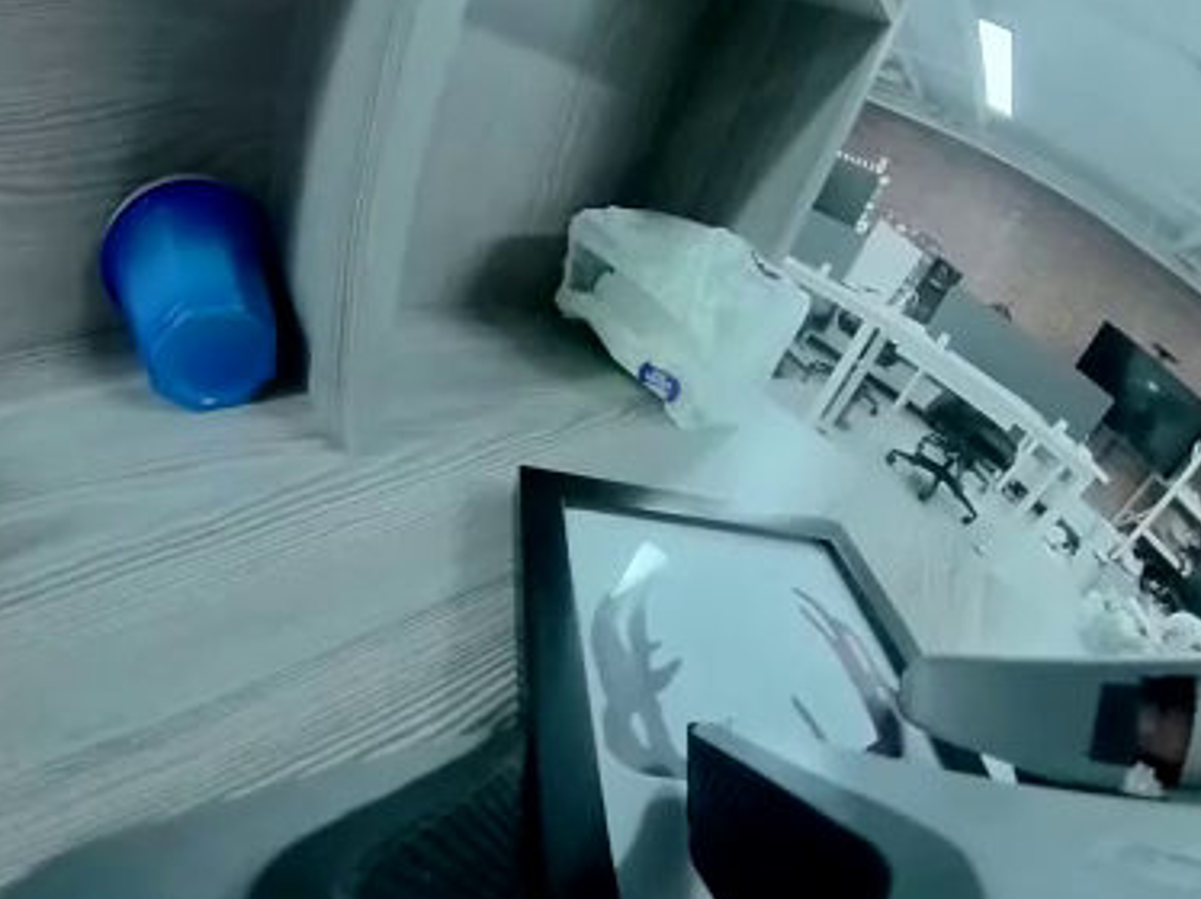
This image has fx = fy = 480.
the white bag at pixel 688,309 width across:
92 millimeters.
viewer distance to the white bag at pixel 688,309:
243 millimeters.
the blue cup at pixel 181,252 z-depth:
127 millimeters.
